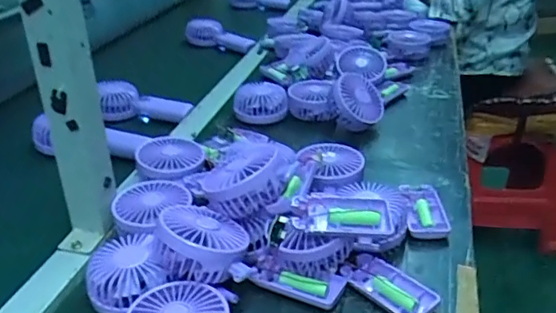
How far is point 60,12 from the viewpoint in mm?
489

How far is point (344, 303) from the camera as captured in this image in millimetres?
505

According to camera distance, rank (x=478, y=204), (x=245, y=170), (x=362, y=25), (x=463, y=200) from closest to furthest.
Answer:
(x=245, y=170)
(x=463, y=200)
(x=362, y=25)
(x=478, y=204)

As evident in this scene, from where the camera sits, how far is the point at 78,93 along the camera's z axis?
1.755ft

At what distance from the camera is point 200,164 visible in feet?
2.258

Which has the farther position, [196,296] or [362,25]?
[362,25]

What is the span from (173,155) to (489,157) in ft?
4.078

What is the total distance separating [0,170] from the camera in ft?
2.763

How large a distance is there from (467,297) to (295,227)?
0.182 meters

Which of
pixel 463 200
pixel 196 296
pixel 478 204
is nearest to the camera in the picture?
pixel 196 296

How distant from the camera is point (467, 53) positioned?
1386mm

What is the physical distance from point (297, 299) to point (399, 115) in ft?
1.663

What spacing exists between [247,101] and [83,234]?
35.6 centimetres

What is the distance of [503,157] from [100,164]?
146.8cm

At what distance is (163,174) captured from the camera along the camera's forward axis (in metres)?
0.673

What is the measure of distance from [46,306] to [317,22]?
2.941 feet

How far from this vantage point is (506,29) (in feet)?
4.733

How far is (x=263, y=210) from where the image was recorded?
54.2cm

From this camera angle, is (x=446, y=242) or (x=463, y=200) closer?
(x=446, y=242)

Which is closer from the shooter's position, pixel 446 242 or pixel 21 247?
pixel 446 242

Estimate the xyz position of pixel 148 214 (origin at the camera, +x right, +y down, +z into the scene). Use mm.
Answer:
(-141, 63, 582)

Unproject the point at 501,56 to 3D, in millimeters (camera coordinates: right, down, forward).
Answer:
(604, -271, 1445)

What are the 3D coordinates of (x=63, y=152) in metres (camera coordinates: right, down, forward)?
(-0.225, -0.005, 0.561)
